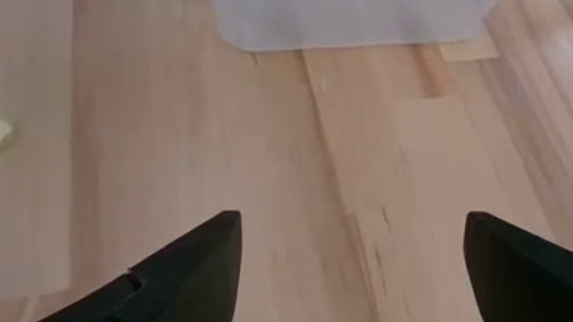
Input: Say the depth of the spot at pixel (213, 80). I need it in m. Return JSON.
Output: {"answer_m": 0.295}
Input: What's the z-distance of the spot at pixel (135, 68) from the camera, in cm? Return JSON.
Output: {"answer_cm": 29.6}
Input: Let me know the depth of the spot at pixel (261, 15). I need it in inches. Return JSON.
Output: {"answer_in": 10.9}
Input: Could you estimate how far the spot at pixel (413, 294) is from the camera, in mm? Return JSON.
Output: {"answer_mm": 242}
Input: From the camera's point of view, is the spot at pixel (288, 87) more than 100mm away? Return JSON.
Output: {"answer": true}
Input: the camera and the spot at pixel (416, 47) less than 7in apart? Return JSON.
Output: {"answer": false}
